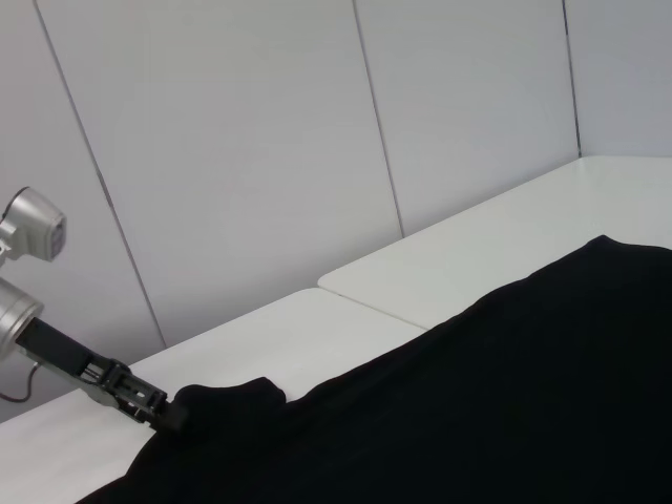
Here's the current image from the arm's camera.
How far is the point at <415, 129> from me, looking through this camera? 96 cm
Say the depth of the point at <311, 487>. 47 cm
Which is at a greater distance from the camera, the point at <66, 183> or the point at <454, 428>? the point at <66, 183>
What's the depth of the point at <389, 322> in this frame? 70 cm
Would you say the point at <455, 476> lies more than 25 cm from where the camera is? yes
